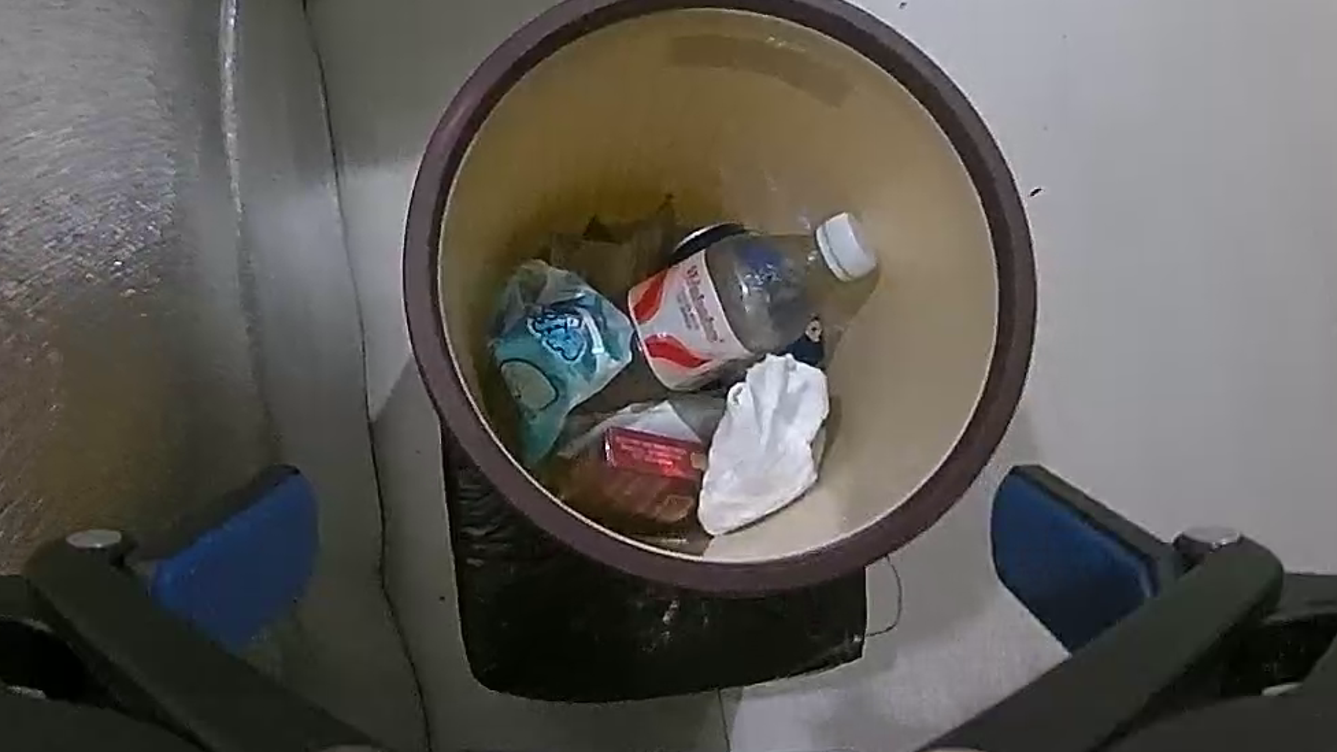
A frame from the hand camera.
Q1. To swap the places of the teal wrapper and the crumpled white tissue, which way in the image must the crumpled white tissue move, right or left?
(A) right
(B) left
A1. B

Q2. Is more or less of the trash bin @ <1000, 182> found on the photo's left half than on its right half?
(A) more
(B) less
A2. B

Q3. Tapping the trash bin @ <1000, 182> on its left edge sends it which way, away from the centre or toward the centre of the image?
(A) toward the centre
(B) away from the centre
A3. B

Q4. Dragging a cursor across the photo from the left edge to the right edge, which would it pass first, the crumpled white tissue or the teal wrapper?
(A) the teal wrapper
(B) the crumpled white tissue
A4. A

